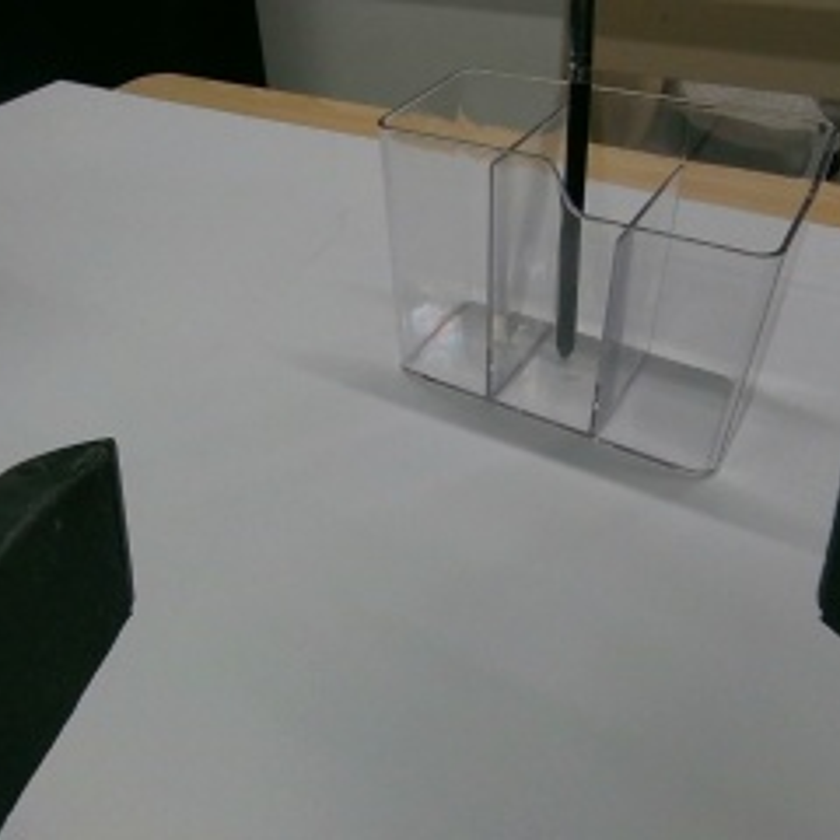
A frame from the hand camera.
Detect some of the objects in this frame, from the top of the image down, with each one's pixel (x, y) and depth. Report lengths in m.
black pen: [582, 54]; 0.244 m
clear plastic organizer: [638, 316]; 0.229 m

